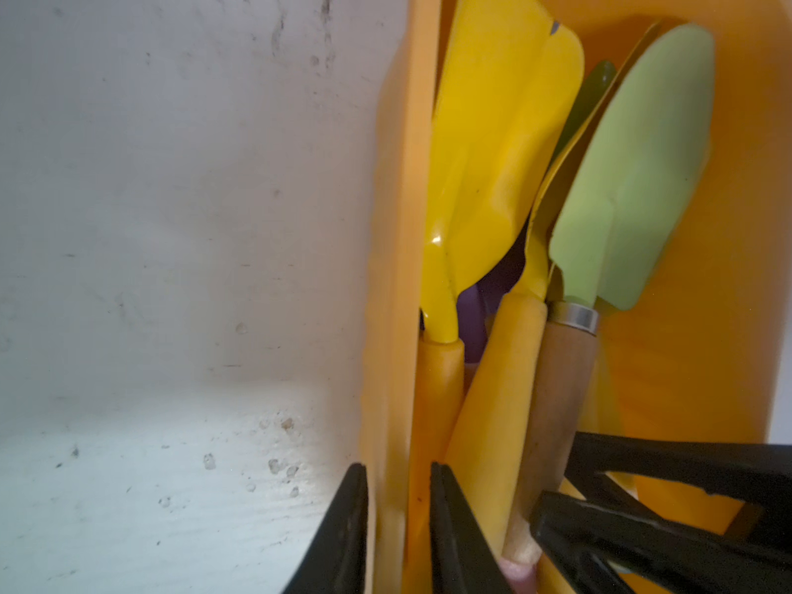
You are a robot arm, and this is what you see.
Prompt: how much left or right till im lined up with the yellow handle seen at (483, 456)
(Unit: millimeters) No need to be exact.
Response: 28 mm to the right

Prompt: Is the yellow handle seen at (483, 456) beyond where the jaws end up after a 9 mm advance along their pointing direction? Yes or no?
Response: Yes

